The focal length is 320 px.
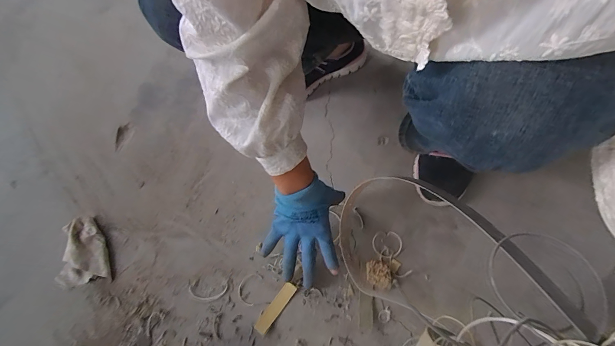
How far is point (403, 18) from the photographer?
0.211 m

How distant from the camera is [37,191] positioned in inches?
26.55

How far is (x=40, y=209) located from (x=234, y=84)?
0.606 meters

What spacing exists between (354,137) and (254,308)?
0.382m

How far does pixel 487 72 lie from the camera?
218 mm

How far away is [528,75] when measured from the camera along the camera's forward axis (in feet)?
0.672

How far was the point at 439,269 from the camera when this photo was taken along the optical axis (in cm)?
53.5

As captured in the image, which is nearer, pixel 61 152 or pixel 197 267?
pixel 197 267

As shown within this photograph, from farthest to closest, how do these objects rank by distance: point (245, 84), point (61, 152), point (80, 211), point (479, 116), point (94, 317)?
1. point (61, 152)
2. point (80, 211)
3. point (94, 317)
4. point (245, 84)
5. point (479, 116)

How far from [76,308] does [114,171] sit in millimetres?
266

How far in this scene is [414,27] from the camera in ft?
0.696

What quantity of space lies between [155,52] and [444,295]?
87.6 cm

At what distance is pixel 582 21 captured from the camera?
16.8cm

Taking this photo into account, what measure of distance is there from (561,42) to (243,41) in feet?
0.758

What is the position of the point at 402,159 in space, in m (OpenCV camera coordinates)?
(0.186, -0.026, 0.622)

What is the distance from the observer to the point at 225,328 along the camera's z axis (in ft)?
1.713

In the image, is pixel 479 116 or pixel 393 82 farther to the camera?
pixel 393 82

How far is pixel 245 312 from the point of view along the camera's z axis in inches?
20.83

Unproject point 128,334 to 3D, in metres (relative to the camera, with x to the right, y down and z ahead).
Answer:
(-0.302, 0.273, 0.533)

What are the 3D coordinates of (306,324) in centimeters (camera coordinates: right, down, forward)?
(-0.1, 24.8, 51.6)

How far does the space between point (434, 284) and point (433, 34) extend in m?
0.436

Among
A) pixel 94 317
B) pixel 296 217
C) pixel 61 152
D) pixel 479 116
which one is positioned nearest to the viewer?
pixel 479 116
